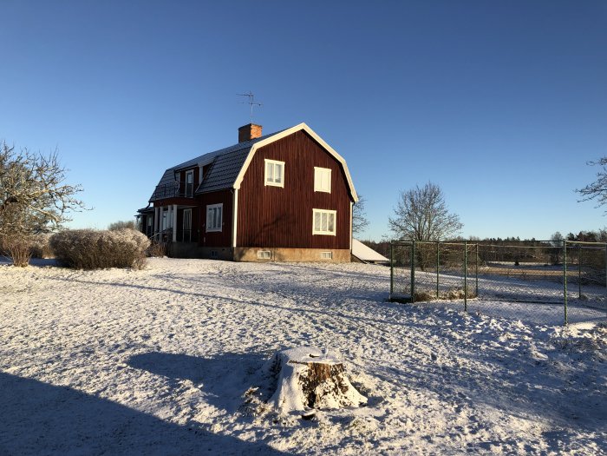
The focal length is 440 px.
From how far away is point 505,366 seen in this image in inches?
273

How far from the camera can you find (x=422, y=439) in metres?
4.46

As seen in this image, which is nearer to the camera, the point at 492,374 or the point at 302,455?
the point at 302,455

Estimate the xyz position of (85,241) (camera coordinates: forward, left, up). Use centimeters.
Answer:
(1561, 767, -46)

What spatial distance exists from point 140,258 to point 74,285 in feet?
12.2

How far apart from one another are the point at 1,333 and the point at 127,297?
3.43 metres

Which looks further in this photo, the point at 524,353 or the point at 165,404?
the point at 524,353

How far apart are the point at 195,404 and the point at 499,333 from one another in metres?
6.00

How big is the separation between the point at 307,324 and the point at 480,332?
3.34 meters

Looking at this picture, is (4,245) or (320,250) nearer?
(4,245)

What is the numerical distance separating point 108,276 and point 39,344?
25.4 ft

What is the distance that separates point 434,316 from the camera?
9742 millimetres

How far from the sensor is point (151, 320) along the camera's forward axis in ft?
28.7

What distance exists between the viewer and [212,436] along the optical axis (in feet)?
14.3

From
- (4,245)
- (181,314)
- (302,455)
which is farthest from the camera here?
(4,245)

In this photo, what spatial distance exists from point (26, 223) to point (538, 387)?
15.3 m

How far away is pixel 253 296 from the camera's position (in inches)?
466

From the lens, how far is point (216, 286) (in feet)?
45.0

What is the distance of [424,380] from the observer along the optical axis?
6.10 metres

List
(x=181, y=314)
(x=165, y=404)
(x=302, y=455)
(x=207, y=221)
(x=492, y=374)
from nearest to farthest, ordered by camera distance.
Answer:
1. (x=302, y=455)
2. (x=165, y=404)
3. (x=492, y=374)
4. (x=181, y=314)
5. (x=207, y=221)

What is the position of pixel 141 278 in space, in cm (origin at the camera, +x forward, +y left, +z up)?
(1454, 530, -165)

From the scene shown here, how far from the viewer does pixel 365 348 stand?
23.9 ft

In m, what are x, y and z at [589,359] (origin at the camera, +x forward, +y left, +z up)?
(7.37, -4.74, -2.17)
